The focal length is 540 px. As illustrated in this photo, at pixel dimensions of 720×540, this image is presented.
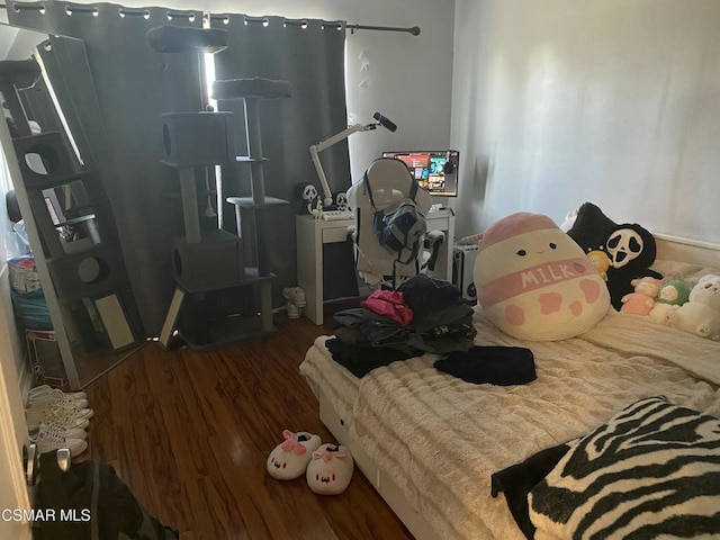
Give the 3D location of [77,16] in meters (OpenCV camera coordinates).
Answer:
(-1.49, -1.34, 2.86)

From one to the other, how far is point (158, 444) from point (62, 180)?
1373mm

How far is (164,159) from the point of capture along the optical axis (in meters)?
3.14

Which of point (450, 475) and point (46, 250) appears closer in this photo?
point (450, 475)

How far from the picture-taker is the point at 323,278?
378 cm

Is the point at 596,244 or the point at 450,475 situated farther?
the point at 596,244

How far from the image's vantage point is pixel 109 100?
298cm

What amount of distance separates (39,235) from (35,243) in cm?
10

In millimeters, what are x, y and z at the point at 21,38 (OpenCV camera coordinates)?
(-1603, -1096, 2576)

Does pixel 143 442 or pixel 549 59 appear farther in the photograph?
pixel 549 59

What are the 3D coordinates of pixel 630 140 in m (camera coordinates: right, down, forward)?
(1.36, -0.65, 2.74)

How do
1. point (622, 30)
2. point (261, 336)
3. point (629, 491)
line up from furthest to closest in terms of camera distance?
point (261, 336) > point (622, 30) > point (629, 491)

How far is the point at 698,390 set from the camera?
171 centimetres

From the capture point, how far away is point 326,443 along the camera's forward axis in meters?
2.19

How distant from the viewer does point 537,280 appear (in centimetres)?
215

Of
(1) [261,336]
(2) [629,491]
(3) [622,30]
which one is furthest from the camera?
(1) [261,336]

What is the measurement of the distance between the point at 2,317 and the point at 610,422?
136 centimetres

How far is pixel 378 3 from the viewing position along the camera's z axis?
3699mm

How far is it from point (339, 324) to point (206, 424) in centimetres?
79

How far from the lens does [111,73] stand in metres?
2.96

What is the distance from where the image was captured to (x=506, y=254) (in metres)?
2.25

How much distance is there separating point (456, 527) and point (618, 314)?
133cm

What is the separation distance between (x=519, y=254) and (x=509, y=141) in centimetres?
160
